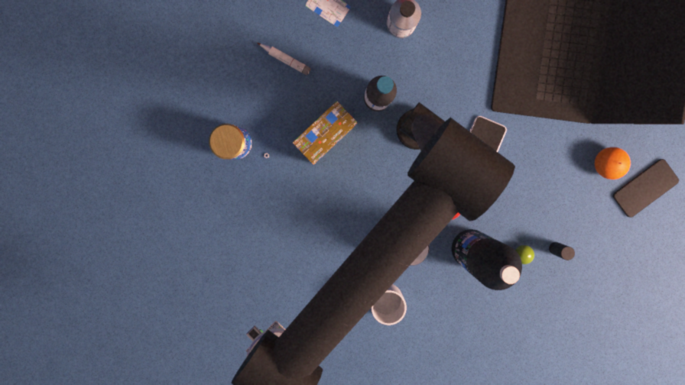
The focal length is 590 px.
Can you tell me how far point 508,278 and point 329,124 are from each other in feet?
1.584

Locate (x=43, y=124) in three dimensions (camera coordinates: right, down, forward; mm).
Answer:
(-666, -152, 1310)

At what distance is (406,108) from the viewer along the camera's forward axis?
1313 mm

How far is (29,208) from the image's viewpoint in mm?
1320

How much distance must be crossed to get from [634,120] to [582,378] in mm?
593

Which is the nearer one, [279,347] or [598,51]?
[279,347]

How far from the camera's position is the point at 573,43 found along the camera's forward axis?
4.249 feet

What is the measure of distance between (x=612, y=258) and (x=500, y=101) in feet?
1.445

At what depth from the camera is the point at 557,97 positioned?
1300 millimetres

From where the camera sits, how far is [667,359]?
1.347 metres

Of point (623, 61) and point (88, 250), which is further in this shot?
point (88, 250)

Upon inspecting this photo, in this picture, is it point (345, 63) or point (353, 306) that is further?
point (345, 63)

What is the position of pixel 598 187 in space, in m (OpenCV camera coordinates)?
(0.577, -0.011, 1.325)

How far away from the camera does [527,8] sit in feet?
4.233

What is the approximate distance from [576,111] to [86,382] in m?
1.261

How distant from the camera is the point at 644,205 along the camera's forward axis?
4.327ft

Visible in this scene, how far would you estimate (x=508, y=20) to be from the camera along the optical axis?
4.237 ft
